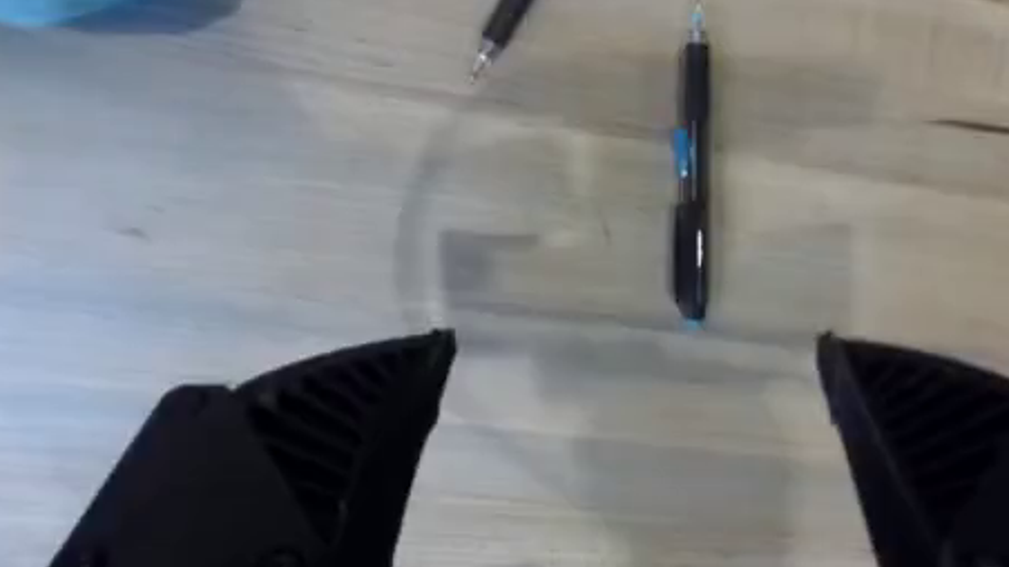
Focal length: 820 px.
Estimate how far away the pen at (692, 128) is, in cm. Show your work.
Real span ≈ 14.1 cm
Endpoints: (692, 12), (692, 322)
Span in the image = 322 − 12 = 310 px
Depth = focal length × real span / span in the image = 820 × 14.1 / 310 = 37.3 cm
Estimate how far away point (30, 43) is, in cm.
33.0
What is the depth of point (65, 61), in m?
0.333
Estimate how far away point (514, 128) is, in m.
0.364
